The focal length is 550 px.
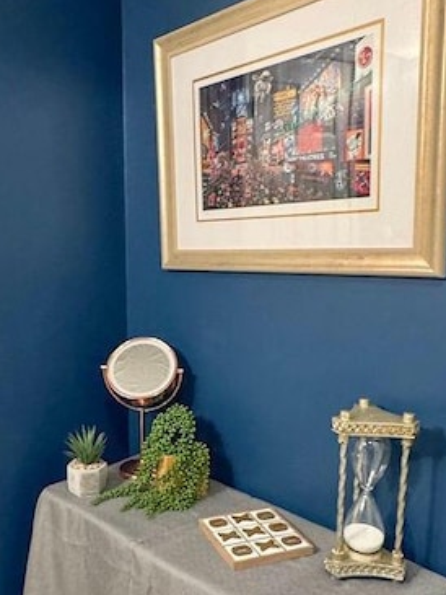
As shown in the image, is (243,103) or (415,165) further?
(243,103)

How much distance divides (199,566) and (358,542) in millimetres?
326

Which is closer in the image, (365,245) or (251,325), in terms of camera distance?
(365,245)

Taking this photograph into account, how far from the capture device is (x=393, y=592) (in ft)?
3.45

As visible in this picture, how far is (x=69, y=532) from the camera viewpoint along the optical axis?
4.33 feet

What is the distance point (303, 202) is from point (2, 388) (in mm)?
927

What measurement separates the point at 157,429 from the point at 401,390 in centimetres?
62

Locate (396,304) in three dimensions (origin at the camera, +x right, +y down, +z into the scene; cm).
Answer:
(35, 2, 119)

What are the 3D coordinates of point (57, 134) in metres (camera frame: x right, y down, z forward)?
(-0.48, -0.45, 1.54)

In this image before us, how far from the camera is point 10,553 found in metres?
1.46

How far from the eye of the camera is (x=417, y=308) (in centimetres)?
116

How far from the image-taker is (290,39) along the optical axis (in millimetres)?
1298

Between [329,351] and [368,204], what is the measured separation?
335 millimetres

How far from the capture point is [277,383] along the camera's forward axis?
4.59 ft

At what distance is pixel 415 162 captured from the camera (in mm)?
1131

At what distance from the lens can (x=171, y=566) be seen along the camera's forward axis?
109 cm

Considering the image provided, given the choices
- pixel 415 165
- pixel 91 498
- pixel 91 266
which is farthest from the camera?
pixel 91 266

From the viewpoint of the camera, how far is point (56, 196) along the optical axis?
5.06ft

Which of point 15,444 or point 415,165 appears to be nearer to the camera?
point 415,165

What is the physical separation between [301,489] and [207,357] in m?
0.43

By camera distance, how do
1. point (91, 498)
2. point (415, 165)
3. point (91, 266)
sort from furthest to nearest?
point (91, 266) → point (91, 498) → point (415, 165)

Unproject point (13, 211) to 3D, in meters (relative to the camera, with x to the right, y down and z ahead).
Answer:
(-0.58, -0.23, 1.45)

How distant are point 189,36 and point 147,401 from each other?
96cm
